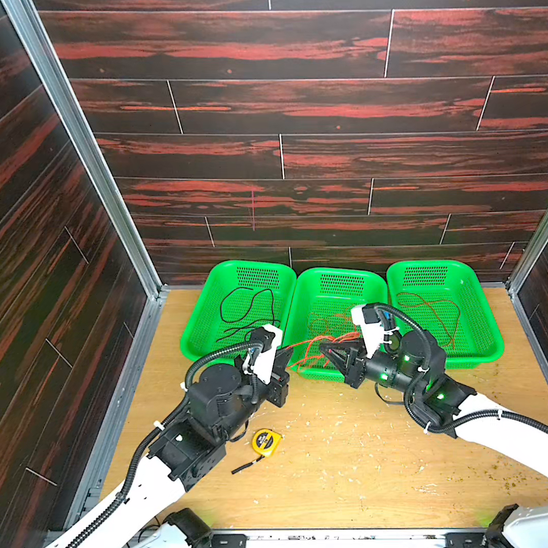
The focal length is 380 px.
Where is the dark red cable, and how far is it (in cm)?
(452, 343), 106.6 cm
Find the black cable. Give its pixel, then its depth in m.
(273, 319), 1.134 m
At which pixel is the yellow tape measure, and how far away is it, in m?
(266, 442), 0.885 m
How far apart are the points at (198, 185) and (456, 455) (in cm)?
92.3
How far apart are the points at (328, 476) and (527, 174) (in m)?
0.887
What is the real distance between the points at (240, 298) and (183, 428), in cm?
69.2
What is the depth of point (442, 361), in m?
0.575
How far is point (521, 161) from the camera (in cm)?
92.7
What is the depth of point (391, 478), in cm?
85.2
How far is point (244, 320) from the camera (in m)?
1.137
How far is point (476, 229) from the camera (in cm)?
107.7
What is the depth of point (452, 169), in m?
0.936
